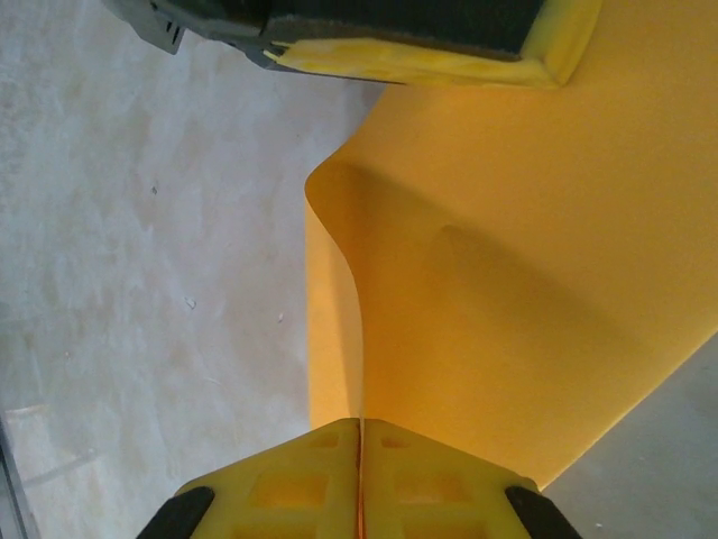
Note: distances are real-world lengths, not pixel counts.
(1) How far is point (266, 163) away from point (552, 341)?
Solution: 10.7cm
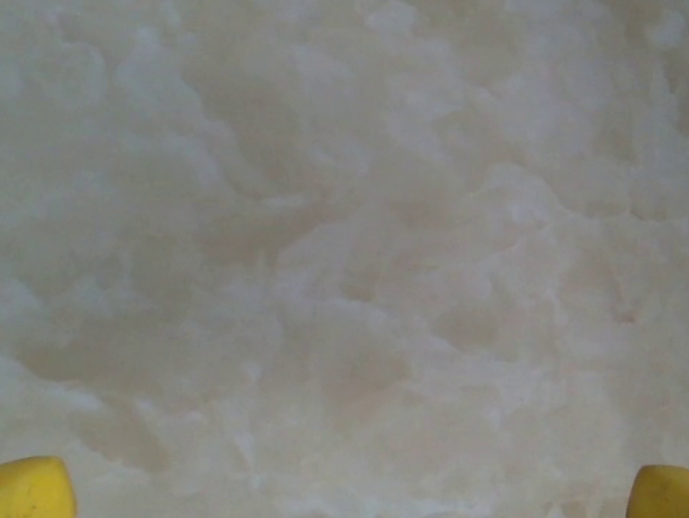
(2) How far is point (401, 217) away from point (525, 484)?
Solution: 10.3cm
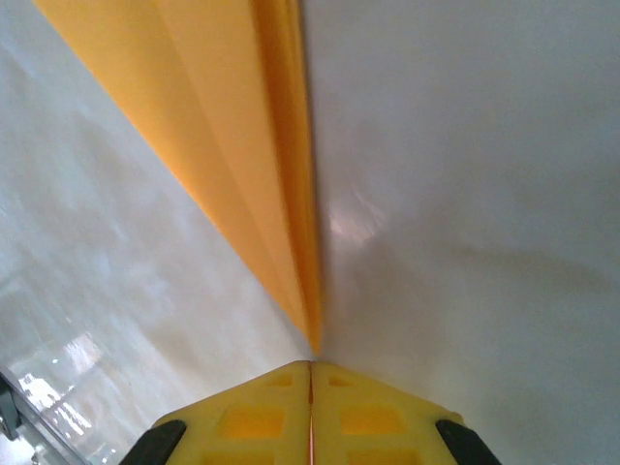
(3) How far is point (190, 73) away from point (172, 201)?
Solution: 3.5cm
